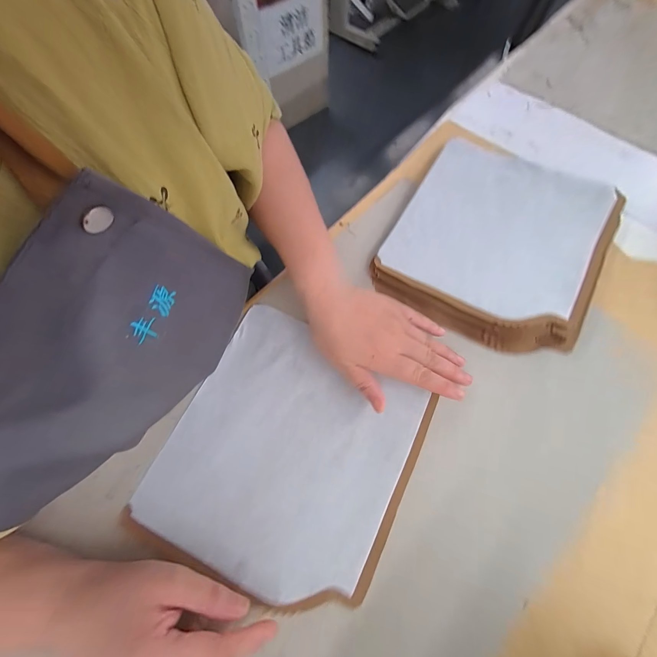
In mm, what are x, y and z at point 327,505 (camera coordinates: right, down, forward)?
(-1, 158, 272)

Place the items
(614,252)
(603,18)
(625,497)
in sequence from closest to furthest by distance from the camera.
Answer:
1. (625,497)
2. (614,252)
3. (603,18)

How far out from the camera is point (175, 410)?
11.90 inches

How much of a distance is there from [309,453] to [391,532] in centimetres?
9.7

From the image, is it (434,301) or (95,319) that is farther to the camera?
(434,301)

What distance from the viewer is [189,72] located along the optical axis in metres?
0.165

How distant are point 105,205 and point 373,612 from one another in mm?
337

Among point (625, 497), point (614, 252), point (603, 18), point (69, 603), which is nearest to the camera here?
point (69, 603)

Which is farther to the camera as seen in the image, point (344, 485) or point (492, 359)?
point (492, 359)

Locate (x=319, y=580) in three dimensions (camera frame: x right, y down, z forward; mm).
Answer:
(-7, 209, 252)

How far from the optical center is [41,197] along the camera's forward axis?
0.437 feet

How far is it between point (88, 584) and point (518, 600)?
1.086 feet

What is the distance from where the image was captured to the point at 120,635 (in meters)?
0.192

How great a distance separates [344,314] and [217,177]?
0.146 metres

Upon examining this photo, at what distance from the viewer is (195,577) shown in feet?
0.745

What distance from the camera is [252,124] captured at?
23.2cm

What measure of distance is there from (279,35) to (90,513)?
1.517 meters

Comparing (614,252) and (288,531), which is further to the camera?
(614,252)

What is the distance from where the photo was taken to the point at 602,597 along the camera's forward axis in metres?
0.251

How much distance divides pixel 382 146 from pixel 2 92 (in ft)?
5.441

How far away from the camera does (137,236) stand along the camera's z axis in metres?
0.165

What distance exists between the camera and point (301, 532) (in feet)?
0.868

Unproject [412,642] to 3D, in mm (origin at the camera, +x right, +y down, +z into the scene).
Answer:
(67, 250, 242)
